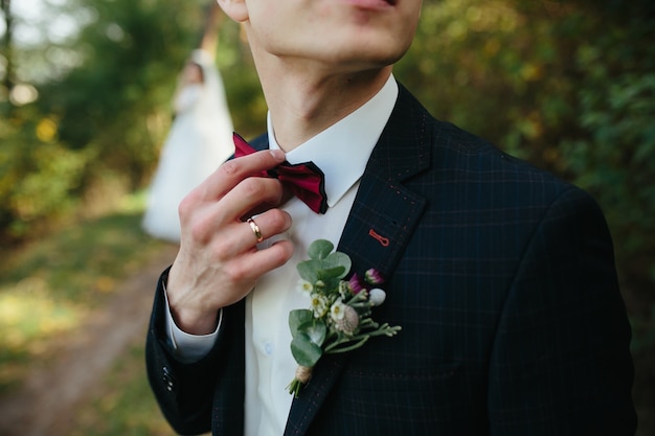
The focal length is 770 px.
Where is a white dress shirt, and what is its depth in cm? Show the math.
Location: (284, 279)
Opposite edges: (246, 433), (390, 78)
Size in the image = √((390 - 246)² + (433 - 78)²) = 383 px
Physical size ≈ 35.8 cm
Depth = focal length × physical size / size in the image = 770 × 35.8 / 383 = 72.0 cm
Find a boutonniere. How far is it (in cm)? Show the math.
Location: (333, 311)
Opposite edges: (297, 394), (347, 256)
Size in the image = √((347 - 297)² + (394 - 256)²) = 147 px
Physical size ≈ 12.4 cm
Depth = focal length × physical size / size in the image = 770 × 12.4 / 147 = 65.0 cm
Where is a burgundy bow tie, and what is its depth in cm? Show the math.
Location: (294, 178)
Opposite edges: (233, 136), (326, 199)
Size in the image = √((326 - 233)² + (199 - 136)²) = 112 px
Physical size ≈ 10.2 cm
Depth = focal length × physical size / size in the image = 770 × 10.2 / 112 = 70.1 cm
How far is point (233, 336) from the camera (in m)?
0.752
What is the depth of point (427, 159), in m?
0.699
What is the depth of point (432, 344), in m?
0.646
